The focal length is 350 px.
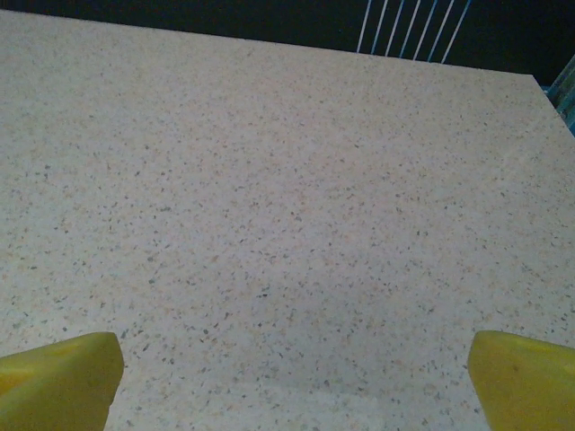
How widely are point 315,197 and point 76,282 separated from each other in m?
0.181

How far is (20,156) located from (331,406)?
0.997ft

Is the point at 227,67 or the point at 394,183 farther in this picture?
the point at 227,67

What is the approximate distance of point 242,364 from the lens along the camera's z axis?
20.3 centimetres

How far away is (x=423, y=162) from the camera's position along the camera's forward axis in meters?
0.327

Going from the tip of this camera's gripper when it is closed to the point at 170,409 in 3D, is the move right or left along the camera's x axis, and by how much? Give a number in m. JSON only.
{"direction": "left", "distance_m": 0.065}

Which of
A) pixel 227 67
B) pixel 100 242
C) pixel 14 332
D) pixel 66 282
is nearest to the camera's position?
pixel 14 332

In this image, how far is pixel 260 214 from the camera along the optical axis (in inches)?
10.71

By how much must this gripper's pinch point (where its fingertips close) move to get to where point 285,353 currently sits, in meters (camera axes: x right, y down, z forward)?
(-0.004, 0.045, 0.116)

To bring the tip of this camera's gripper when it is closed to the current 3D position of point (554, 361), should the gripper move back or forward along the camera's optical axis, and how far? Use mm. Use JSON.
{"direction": "back", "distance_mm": 22}

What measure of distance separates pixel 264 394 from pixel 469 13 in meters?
0.453

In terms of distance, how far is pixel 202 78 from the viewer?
37.9 centimetres

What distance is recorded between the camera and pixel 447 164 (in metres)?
0.328

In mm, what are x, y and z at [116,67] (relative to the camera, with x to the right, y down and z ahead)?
(-187, -164, 377)

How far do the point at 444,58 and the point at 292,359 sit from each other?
421 mm

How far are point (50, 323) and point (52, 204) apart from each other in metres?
0.097

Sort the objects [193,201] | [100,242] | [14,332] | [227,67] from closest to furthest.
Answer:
[14,332], [100,242], [193,201], [227,67]

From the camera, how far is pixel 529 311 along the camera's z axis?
0.241 m

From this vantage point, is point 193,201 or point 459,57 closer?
point 193,201

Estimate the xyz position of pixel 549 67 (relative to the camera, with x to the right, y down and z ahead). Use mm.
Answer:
(332, -193, 444)

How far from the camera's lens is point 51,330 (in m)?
0.205

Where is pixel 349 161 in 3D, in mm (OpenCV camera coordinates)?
(55, -52, 318)

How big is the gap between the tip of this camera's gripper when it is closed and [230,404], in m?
0.122

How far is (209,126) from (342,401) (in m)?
0.256

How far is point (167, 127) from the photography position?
0.325 meters

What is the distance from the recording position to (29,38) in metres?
0.398

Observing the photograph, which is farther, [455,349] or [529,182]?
[529,182]
